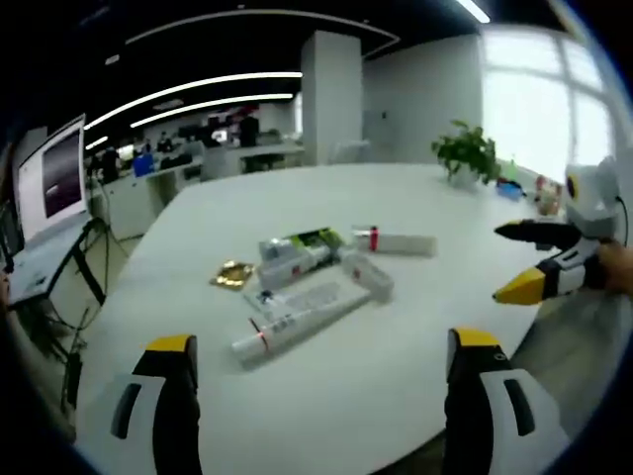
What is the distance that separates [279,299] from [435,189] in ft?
2.677

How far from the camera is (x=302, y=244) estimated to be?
0.399 meters

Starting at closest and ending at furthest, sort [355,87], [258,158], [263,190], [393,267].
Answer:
1. [393,267]
2. [263,190]
3. [355,87]
4. [258,158]

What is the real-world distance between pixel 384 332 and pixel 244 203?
1.861 ft

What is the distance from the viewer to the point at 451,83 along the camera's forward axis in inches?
69.71

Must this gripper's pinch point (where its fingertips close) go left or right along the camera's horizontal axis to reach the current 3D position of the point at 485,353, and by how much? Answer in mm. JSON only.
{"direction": "right", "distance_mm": 72}

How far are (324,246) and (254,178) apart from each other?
74.5cm

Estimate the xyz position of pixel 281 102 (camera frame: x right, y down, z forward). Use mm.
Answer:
(-1050, -3521, 4629)

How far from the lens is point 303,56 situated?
7.898 feet

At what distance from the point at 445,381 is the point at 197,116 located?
5.833m

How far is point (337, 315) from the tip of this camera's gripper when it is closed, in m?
0.141

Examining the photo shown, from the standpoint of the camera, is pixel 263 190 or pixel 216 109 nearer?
pixel 263 190

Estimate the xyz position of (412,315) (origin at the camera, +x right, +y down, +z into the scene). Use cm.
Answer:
(12.0, 10.2, 24.7)

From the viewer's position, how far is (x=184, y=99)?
3499mm

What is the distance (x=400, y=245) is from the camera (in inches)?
14.56

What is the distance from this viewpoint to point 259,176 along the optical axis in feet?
3.289

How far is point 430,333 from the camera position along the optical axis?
0.217 metres

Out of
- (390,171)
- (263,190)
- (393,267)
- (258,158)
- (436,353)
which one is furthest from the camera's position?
(258,158)

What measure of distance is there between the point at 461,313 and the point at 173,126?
234.40 inches

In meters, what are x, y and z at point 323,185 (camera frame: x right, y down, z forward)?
(0.008, -0.203, 0.808)

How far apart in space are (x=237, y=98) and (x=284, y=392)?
575.4 centimetres

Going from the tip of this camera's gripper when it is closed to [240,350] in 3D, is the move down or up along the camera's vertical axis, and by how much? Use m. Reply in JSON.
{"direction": "down", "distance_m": 0.064}

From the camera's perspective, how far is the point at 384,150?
3.302 m

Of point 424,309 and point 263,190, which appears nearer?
point 424,309

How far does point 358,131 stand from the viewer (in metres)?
2.956

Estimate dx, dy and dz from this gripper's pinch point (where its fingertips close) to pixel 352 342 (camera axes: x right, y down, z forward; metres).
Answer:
(0.038, 0.069, 0.093)

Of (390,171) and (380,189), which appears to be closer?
(380,189)
